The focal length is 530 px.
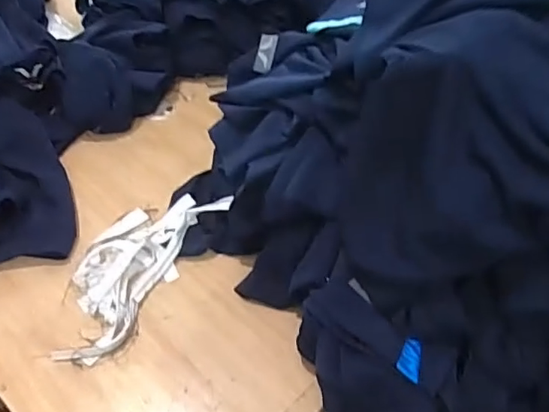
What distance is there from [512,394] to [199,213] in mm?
496

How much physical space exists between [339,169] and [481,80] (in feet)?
0.764

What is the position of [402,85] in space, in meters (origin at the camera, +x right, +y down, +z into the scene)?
(0.127, -0.120, 0.530)

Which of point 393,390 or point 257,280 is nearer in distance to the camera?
point 393,390

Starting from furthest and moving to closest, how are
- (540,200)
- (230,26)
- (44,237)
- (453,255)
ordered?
(230,26), (44,237), (453,255), (540,200)

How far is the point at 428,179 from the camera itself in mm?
549

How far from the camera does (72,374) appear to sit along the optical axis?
26.21 inches

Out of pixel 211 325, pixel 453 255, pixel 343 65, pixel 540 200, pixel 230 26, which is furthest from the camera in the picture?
pixel 230 26

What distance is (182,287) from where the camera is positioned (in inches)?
29.90

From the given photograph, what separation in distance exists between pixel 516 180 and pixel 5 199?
0.696 meters

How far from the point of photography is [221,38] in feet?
3.623

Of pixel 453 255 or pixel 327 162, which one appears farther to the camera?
pixel 327 162

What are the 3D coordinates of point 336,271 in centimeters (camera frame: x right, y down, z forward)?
(7.7, 8.0, 66.1)

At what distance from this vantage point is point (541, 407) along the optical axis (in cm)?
57.7

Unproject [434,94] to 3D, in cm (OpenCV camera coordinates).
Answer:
(15.7, -10.9, 52.4)

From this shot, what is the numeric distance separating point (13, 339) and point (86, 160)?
0.356 m

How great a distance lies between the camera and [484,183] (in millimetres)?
529

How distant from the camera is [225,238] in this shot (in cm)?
77.3

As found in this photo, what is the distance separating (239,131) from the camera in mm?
819

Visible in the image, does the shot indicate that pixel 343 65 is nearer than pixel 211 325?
Yes

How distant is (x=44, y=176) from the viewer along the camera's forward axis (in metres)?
0.853

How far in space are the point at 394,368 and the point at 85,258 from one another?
0.465m

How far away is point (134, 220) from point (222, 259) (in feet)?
0.545
